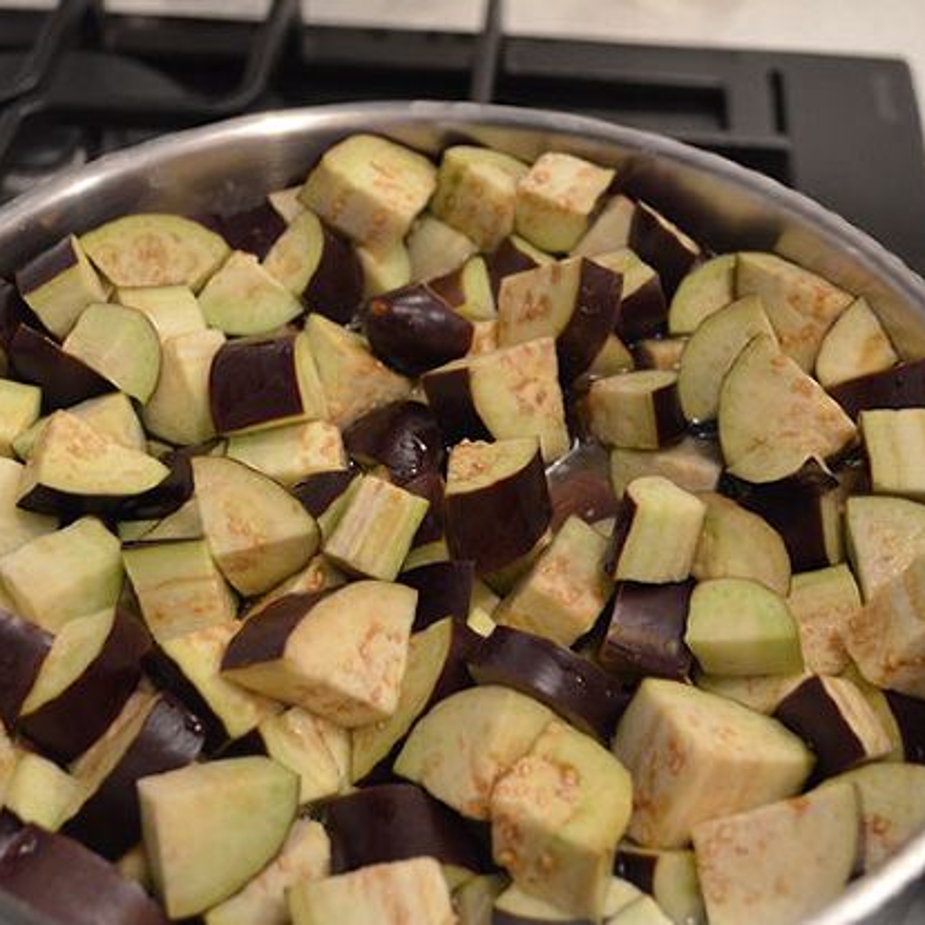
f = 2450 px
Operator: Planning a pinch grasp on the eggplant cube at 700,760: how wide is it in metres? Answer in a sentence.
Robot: I'd put it at 0.039 m.
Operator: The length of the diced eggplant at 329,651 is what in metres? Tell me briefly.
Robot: 0.038 m or so.
